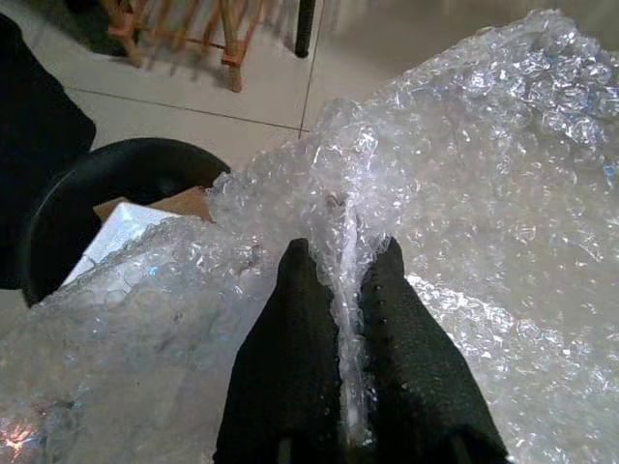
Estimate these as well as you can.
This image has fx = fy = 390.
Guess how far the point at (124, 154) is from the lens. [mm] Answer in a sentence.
Seen from the camera, the point at (124, 154) lies at a depth of 424 mm.
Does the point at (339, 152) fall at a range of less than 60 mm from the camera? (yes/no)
No
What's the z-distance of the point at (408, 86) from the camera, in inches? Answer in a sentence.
In camera coordinates, the point at (408, 86) has a depth of 4.3 in.
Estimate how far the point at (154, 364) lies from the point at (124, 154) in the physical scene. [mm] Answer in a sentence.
The distance separating the point at (124, 154) and the point at (154, 364) is roughly 382 mm.
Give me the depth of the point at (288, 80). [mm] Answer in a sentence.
Seen from the camera, the point at (288, 80) lies at a depth of 725 mm.
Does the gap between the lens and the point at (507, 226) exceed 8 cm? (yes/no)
Yes
